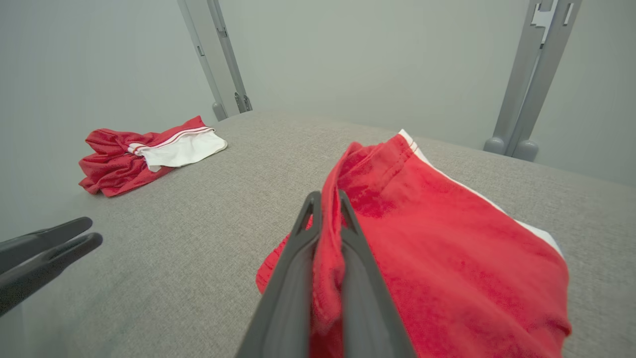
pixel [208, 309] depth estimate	19.2 centimetres
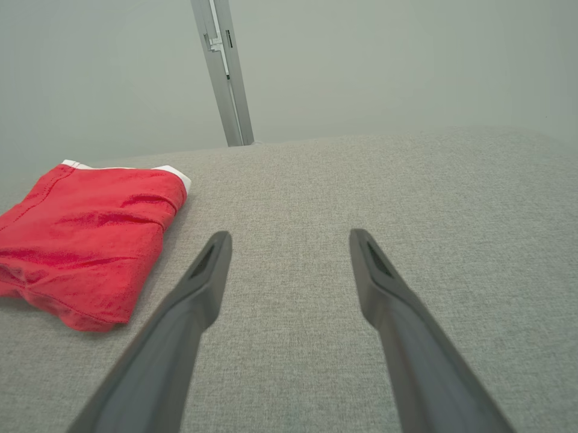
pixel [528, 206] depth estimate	26.7 centimetres
